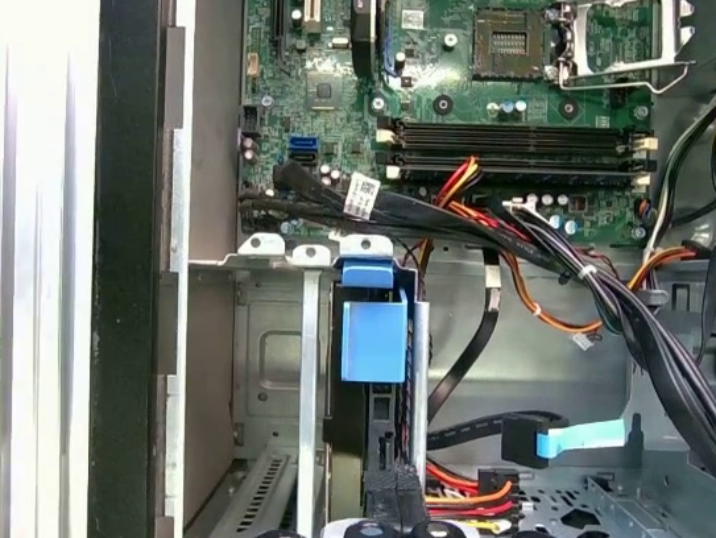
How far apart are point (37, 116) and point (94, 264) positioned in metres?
0.23

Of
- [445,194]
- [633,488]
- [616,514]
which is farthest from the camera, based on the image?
[633,488]

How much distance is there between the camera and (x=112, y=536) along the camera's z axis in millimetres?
154

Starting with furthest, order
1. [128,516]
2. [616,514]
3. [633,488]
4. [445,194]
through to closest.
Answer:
[633,488], [616,514], [445,194], [128,516]

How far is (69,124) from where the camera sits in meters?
0.33

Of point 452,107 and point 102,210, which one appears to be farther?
point 452,107

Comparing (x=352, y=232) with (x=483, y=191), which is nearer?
(x=352, y=232)

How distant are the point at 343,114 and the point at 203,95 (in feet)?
0.30

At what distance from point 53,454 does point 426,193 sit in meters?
0.29

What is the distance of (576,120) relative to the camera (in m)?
0.31

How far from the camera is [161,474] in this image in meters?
0.16

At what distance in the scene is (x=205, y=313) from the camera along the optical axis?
0.847 feet

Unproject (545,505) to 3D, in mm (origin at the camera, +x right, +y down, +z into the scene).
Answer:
(106, 134, 291)

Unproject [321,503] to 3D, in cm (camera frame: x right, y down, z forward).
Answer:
(-1.3, 8.0, 17.6)

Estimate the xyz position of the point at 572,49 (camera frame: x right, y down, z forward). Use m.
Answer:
(0.125, -0.128, 0.304)

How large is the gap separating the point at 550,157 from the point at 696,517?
20.7cm

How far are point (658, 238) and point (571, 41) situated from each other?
124mm

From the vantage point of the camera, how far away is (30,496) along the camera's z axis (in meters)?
0.33

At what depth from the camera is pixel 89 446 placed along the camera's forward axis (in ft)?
0.51

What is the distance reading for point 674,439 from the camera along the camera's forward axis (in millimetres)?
263

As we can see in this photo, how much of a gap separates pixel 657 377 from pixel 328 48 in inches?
9.72

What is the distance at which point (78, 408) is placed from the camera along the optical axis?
328 mm
